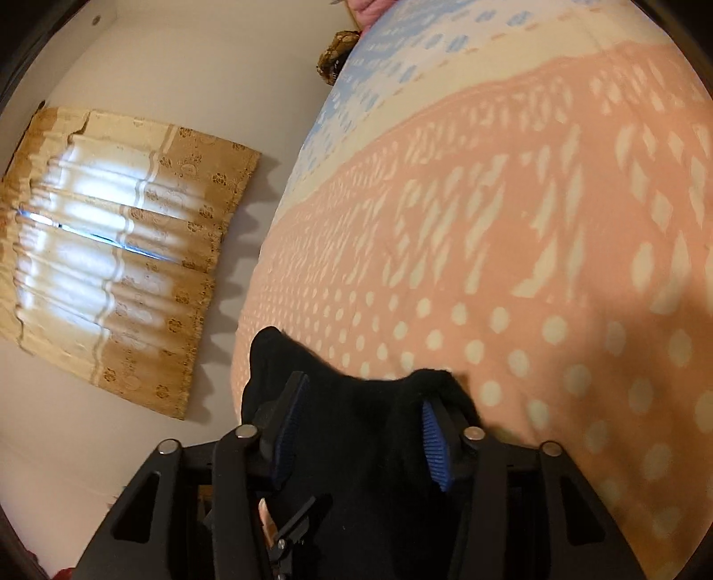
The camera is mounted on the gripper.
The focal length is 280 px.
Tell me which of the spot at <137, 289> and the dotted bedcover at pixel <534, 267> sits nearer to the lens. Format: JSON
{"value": "dotted bedcover at pixel <534, 267>"}
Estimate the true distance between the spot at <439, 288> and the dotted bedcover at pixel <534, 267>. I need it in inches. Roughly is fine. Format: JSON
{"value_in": 2}
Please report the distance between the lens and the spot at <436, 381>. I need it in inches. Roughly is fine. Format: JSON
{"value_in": 4}
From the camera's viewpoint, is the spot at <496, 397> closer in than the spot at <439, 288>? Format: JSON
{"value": true}
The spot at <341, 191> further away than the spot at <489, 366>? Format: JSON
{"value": true}
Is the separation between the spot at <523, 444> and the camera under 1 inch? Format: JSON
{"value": false}
